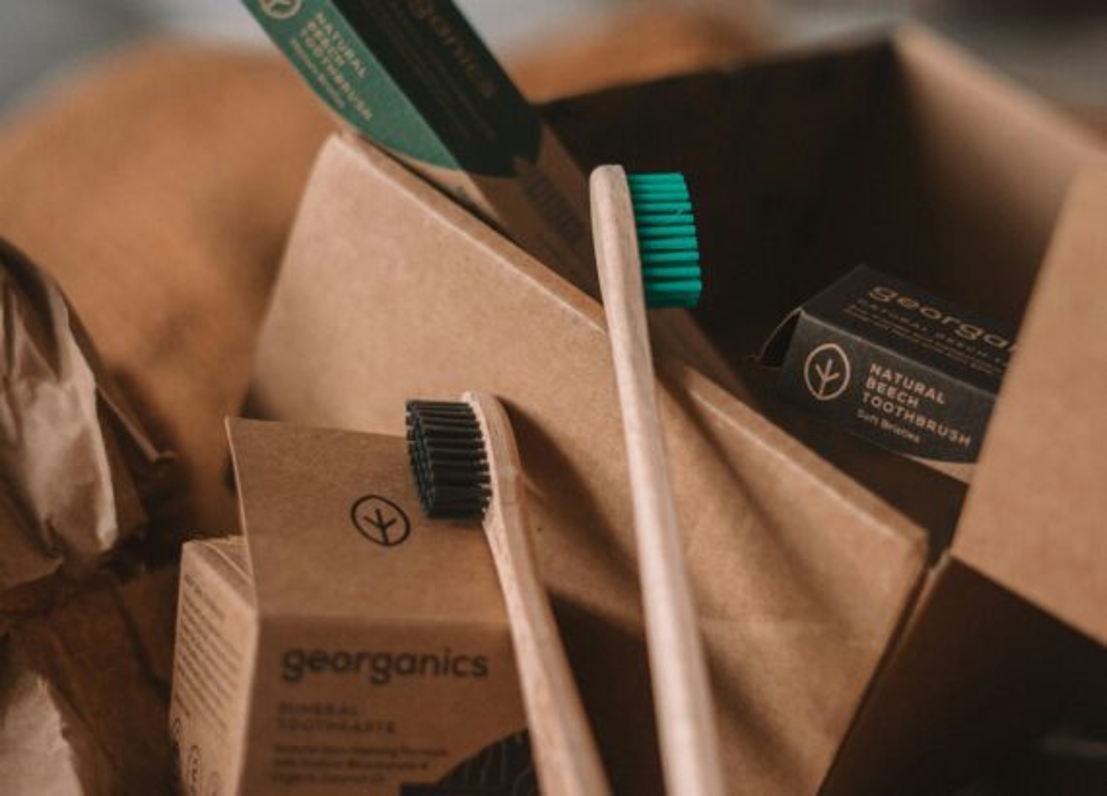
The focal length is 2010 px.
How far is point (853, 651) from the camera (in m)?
0.372
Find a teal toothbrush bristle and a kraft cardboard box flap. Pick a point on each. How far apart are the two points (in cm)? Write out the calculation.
Teal toothbrush bristle: pixel (667, 239), depth ≈ 41.4 cm
Kraft cardboard box flap: pixel (562, 400), depth ≈ 41.4 cm
Gap in the image plane ≈ 4.0 cm
Depth gap = 41.4 - 41.4 = 0.0 cm
Distance = √(gap in the image plane² + depth gap²) = √(4.0² + 0.0²) = 4.0 cm
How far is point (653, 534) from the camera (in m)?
0.367
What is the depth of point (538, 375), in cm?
41.9
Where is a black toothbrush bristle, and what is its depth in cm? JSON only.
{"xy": [447, 459], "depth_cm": 40.1}
